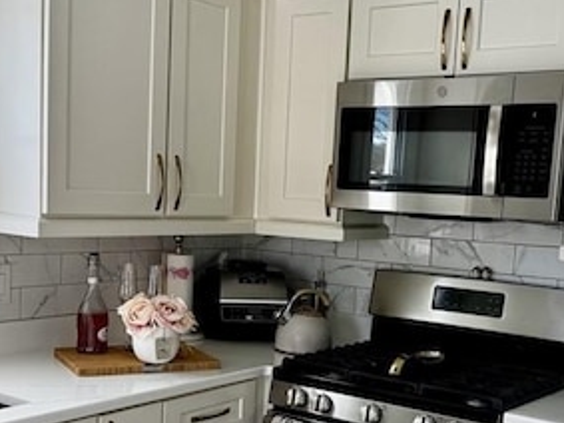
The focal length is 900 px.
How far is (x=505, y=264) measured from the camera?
300cm

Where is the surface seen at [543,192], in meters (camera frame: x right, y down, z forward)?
(0.74, -0.05, 2.56)

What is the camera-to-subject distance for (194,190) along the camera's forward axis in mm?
2978

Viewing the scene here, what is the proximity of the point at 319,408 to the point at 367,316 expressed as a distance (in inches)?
28.3

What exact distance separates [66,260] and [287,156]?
2.72 ft

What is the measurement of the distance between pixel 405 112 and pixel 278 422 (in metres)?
1.02

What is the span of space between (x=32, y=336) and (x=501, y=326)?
59.7 inches

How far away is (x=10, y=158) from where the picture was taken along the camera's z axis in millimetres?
2614

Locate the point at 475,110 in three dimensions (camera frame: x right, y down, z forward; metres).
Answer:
(0.57, -0.29, 2.67)

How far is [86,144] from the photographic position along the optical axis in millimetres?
2629

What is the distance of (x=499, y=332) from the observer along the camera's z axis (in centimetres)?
293

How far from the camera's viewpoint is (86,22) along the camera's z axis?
8.56ft

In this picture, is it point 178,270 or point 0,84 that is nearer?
point 0,84

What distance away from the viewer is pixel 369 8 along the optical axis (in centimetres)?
297

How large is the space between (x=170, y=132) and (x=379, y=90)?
67cm

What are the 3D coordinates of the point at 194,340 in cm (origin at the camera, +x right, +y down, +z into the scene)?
(-32, 46, 323)

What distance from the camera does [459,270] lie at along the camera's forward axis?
3.10m

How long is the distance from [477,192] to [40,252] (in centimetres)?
138

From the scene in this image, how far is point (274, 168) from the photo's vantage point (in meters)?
3.21

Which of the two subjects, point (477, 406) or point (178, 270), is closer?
point (477, 406)
